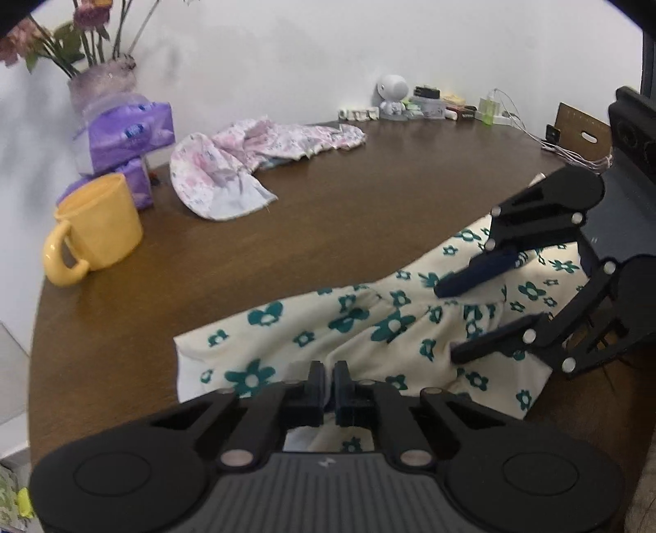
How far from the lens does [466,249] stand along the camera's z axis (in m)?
0.256

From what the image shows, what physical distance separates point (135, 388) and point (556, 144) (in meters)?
1.255

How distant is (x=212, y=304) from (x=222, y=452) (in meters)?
0.189

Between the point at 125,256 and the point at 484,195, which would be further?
the point at 484,195

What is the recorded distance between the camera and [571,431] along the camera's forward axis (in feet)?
0.471

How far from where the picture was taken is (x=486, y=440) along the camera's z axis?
61 mm

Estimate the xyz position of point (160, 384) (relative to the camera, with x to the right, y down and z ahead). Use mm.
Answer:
(-115, 60, 180)

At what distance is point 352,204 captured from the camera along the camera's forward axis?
13.54 inches

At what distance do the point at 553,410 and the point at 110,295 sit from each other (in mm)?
385

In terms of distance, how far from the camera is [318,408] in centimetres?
10.4

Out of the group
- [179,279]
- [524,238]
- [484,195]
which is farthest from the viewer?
[484,195]

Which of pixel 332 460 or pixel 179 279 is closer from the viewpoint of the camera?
pixel 332 460

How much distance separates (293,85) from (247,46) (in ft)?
0.503

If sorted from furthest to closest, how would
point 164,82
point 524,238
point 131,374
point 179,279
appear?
point 164,82 > point 179,279 > point 131,374 > point 524,238

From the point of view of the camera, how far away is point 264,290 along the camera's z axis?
0.244m

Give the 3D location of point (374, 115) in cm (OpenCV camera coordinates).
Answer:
(12.3, -48.2, 70.3)

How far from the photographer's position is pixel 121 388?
0.175 meters

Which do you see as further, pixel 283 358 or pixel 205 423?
pixel 283 358

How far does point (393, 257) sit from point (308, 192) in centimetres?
16.1

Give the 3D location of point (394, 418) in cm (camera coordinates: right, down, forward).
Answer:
(1.9, 3.5, 8.1)

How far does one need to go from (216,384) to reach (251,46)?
0.666 m

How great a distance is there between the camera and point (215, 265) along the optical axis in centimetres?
26.8

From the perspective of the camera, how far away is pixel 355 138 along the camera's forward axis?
512 mm
